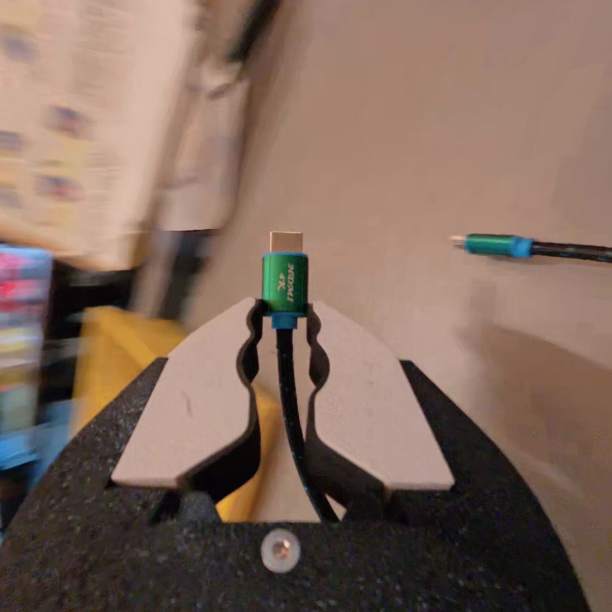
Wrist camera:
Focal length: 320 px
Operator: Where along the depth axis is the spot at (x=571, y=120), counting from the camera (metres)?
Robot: 0.202 metres
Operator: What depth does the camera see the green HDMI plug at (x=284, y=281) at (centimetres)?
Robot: 13.5 centimetres
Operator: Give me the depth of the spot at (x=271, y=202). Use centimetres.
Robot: 36.0 centimetres
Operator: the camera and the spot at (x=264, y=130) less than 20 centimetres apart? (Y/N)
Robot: N
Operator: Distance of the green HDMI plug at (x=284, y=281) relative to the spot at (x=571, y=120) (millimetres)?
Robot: 196 millimetres
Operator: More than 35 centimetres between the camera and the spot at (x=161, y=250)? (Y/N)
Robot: Y
